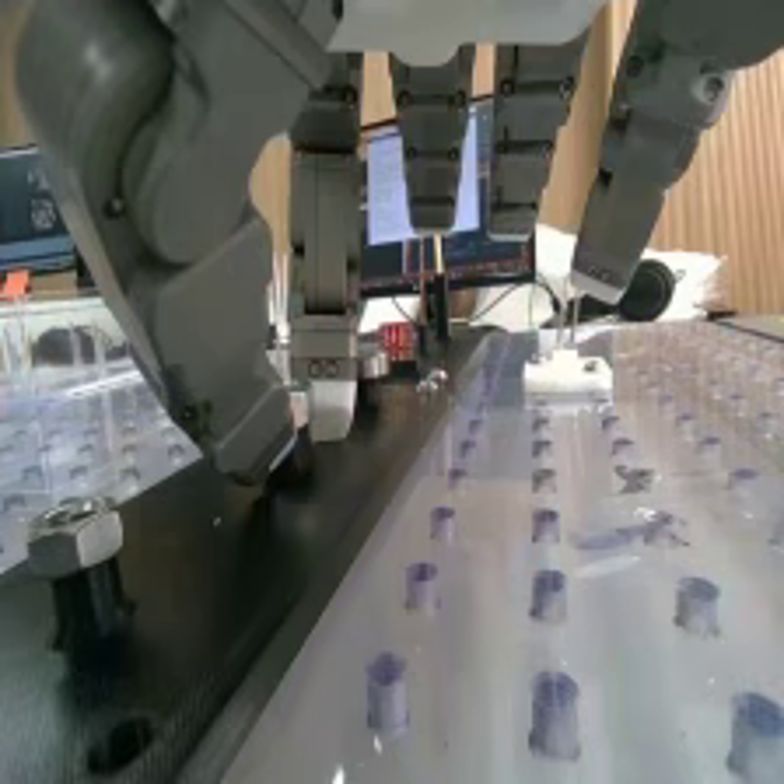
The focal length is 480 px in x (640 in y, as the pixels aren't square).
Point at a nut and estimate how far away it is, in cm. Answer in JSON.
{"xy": [78, 533], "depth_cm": 7.3}
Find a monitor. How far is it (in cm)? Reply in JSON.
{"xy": [393, 257], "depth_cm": 115.7}
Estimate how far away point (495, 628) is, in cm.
8.1
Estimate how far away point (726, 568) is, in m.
0.089
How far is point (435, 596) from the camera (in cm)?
9.1
